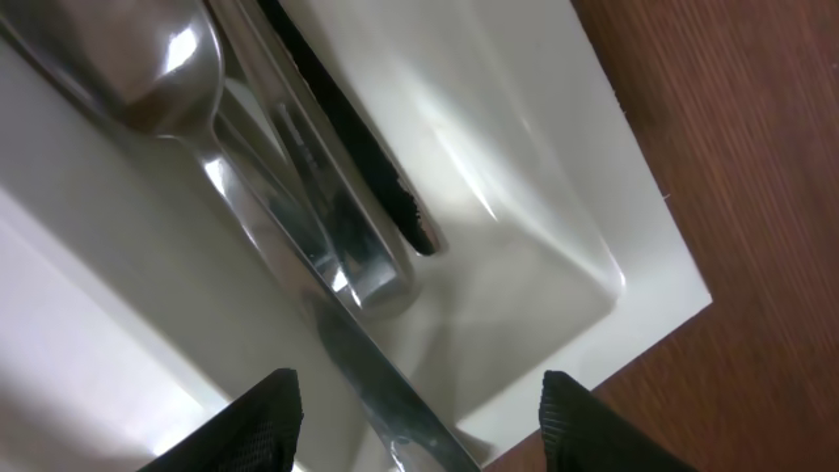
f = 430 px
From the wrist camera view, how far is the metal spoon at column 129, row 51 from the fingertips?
About 4.0 inches.
